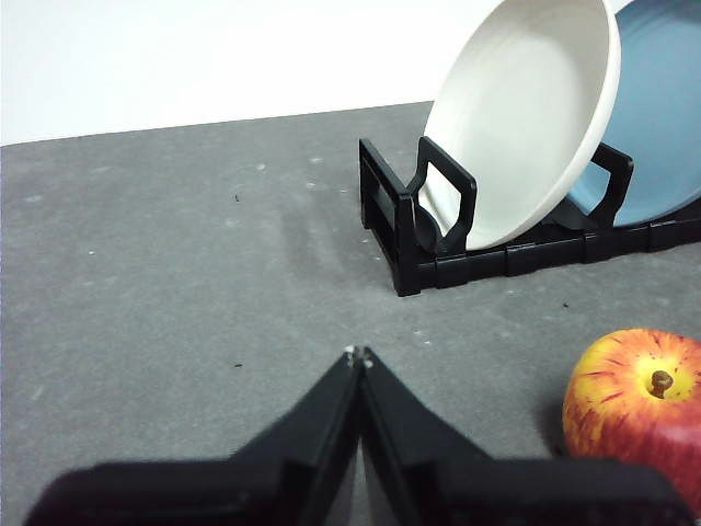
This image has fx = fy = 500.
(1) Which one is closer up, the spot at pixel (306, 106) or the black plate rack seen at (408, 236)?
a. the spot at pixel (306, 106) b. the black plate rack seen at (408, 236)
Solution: b. the black plate rack seen at (408, 236)
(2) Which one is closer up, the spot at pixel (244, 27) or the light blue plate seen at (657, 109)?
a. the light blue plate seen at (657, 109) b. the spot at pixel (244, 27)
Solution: a. the light blue plate seen at (657, 109)
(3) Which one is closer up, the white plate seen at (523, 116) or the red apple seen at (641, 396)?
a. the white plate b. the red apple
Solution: b. the red apple
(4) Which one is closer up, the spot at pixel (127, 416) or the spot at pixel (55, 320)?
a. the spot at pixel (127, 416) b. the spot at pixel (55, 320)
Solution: a. the spot at pixel (127, 416)
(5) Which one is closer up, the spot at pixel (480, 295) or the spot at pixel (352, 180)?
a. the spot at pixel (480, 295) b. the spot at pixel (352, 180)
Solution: a. the spot at pixel (480, 295)
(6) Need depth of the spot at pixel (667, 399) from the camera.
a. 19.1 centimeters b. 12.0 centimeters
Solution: a. 19.1 centimeters
